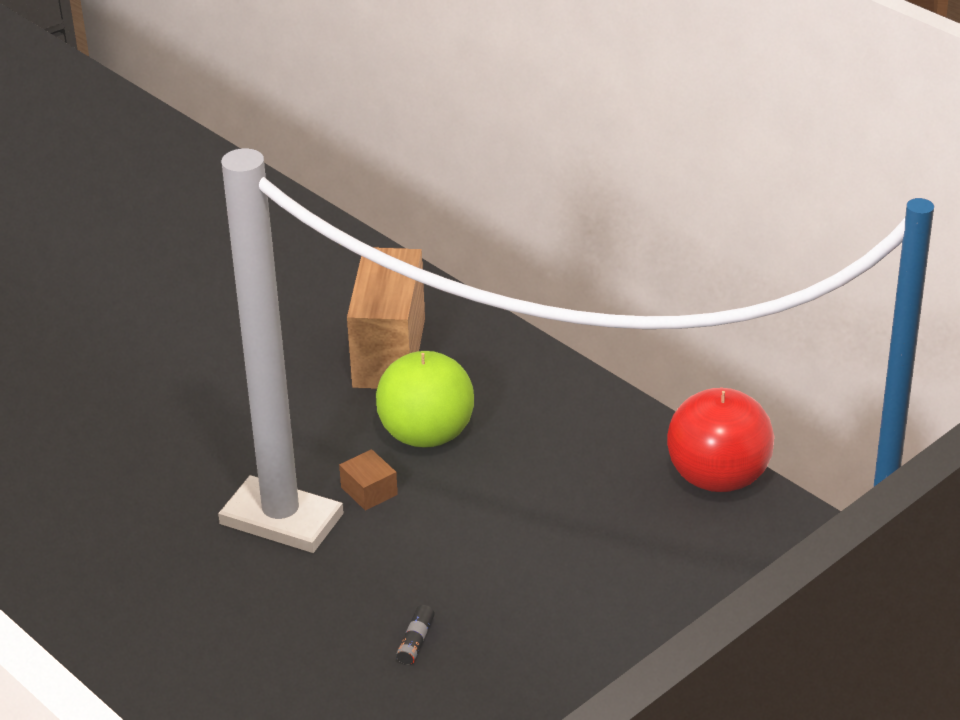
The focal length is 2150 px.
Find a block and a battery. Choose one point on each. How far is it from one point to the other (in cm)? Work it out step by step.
Block: pixel (368, 479), depth ≈ 170.7 cm
Battery: pixel (415, 634), depth ≈ 158.5 cm
Gap in the image plane ≈ 11.5 cm
Depth gap = 170.7 - 158.5 = 12.2 cm
Total distance = √(gap in the image plane² + depth gap²) = √(11.5² + 12.2²) = 16.8 cm
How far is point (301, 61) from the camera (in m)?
2.662
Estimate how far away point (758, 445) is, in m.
1.679
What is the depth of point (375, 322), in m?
1.793
